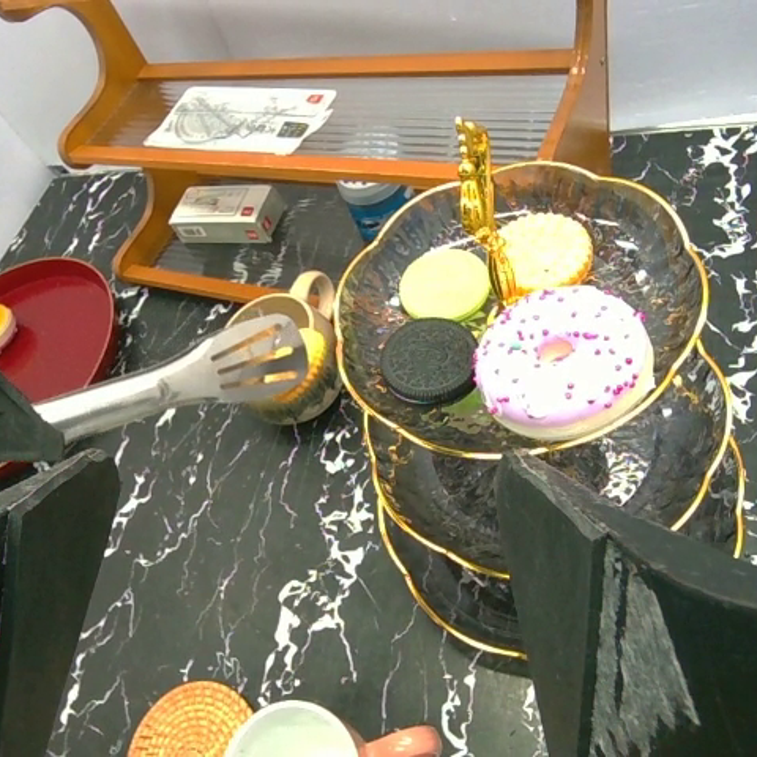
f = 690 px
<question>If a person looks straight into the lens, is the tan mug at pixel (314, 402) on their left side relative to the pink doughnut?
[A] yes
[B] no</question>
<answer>[B] no</answer>
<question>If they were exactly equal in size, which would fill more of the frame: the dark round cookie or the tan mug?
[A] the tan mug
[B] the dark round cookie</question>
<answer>[B] the dark round cookie</answer>
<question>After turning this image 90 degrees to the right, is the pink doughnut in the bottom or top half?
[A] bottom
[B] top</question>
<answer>[A] bottom</answer>
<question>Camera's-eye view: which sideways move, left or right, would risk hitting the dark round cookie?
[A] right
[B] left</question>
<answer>[A] right</answer>
